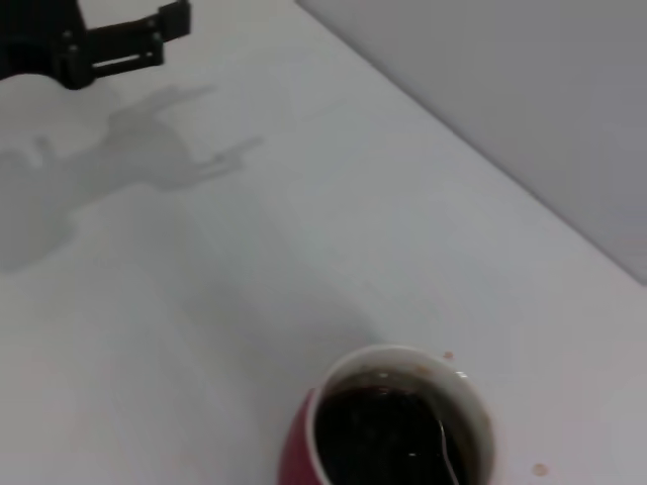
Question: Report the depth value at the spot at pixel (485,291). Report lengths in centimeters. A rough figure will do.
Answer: 39

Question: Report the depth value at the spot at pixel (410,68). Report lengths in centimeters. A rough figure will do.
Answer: 49

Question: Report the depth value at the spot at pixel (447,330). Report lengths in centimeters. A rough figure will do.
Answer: 37

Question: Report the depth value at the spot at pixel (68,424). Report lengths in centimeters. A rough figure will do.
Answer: 31

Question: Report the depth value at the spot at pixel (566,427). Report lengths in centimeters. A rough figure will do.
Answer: 34

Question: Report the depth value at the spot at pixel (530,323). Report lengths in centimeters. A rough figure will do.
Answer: 38

